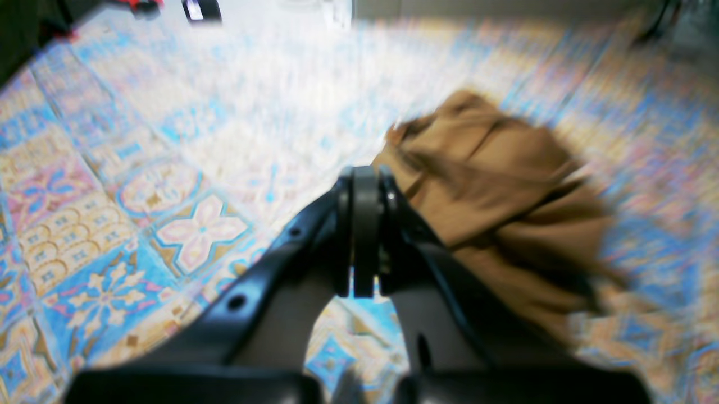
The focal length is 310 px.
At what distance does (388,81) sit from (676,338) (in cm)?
48.6

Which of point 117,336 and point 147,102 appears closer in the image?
point 117,336

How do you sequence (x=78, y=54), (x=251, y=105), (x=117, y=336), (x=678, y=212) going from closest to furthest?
1. (x=117, y=336)
2. (x=678, y=212)
3. (x=251, y=105)
4. (x=78, y=54)

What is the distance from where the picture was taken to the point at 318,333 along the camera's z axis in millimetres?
246

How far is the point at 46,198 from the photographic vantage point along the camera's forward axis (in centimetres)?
34.2

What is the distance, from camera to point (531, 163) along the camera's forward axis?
310 mm

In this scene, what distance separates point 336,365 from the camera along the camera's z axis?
0.23 meters

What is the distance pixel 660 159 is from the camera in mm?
401

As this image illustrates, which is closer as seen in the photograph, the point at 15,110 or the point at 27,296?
the point at 27,296

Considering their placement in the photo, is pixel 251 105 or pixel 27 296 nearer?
pixel 27 296

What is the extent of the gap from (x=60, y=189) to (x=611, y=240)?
617 millimetres

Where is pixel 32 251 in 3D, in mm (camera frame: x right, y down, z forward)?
(-327, 45, 295)

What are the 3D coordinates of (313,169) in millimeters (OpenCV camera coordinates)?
(-64, -44, 377)

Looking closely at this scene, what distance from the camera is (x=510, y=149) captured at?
0.32 meters

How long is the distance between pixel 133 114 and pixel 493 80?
598 millimetres

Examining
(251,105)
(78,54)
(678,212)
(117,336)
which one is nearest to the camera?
(117,336)

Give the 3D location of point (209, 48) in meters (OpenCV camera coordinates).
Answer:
(-0.323, -0.325, 0.630)

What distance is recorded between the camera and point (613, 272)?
286 millimetres

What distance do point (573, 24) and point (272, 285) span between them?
3.143 ft

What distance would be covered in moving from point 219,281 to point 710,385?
396 mm

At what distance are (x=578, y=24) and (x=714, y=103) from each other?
1.165ft

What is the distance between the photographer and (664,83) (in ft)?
1.80

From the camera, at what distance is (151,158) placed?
1.280 ft
